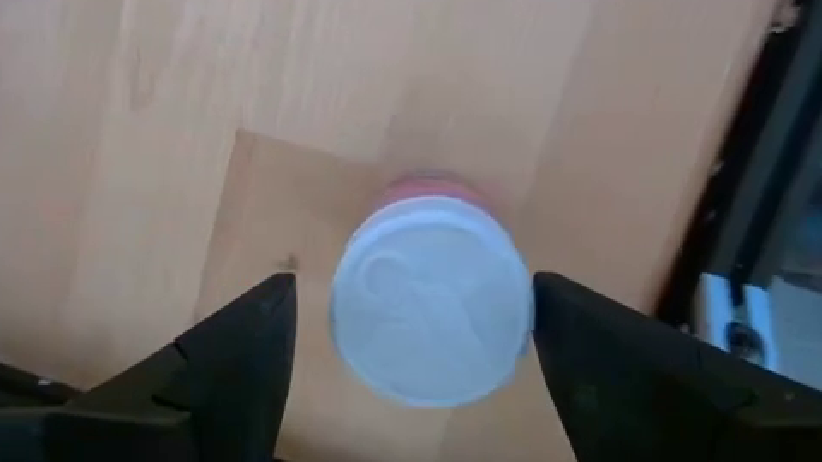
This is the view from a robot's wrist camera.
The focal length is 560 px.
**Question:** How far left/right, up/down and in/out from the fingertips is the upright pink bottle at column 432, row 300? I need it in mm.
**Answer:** 3 millimeters right; 7 millimeters up; 11 millimeters back

